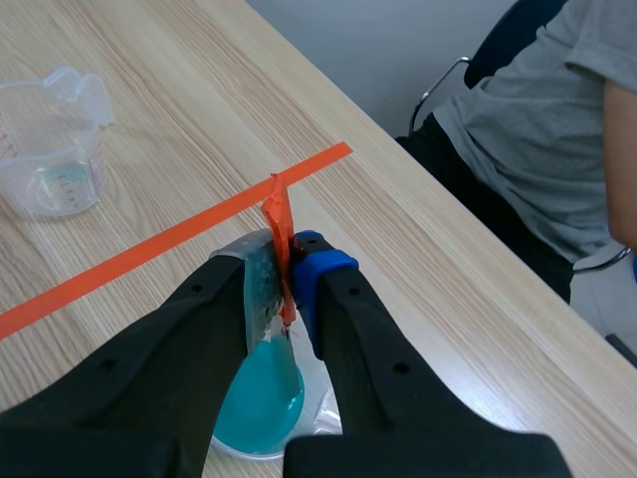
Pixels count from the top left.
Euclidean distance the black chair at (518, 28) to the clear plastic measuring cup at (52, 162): 78.6 centimeters
